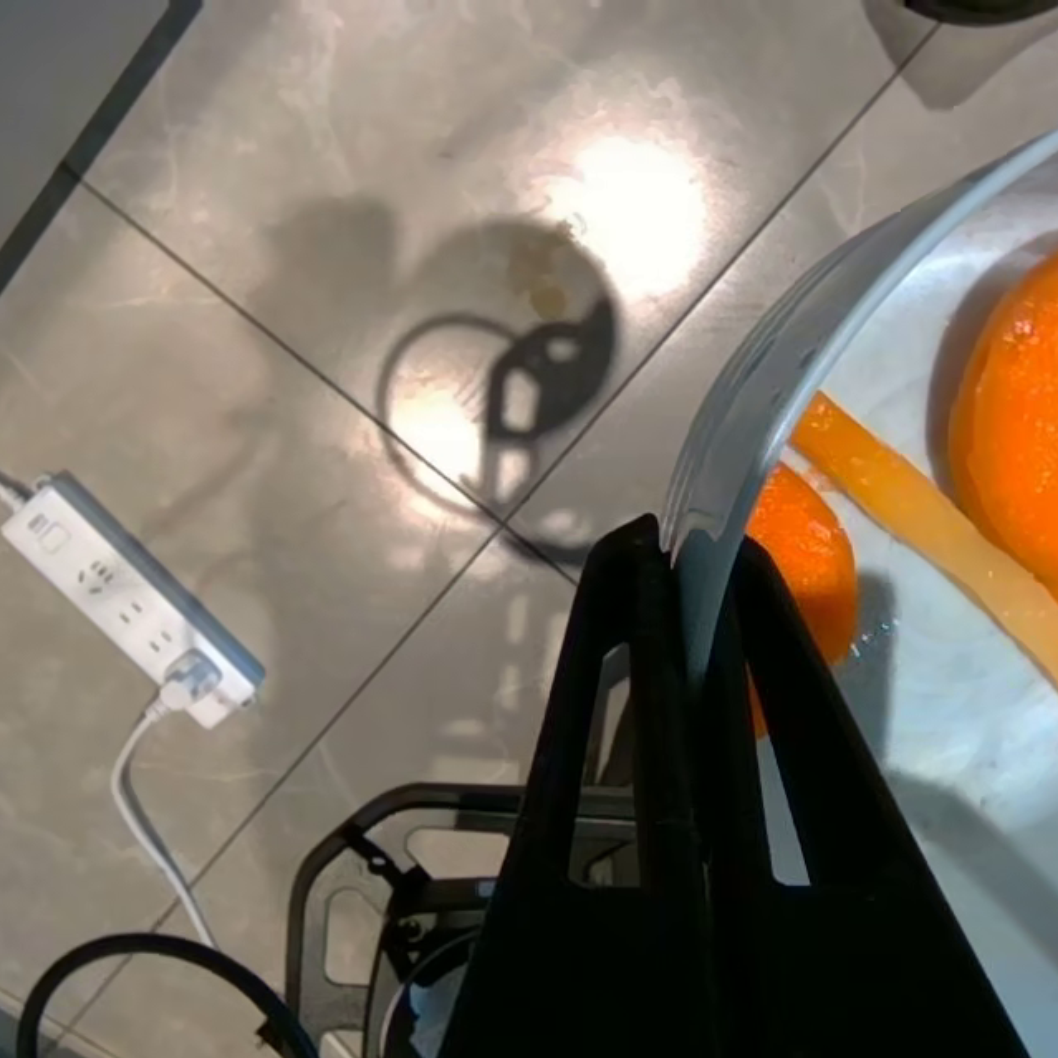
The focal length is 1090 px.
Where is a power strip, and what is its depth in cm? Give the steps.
Position in the image: (63, 532)
Edges: (30, 499), (239, 706)
Apparent size = √((239 − 30)² + (706 − 499)²) = 294 px
Real size ≈ 21.0 cm
Depth = focal length × real size / apparent size = 1090 × 21.0 / 294 = 77.9 cm
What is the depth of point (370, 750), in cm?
87.7
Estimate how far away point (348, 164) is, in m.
0.73
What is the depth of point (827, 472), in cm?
13.5
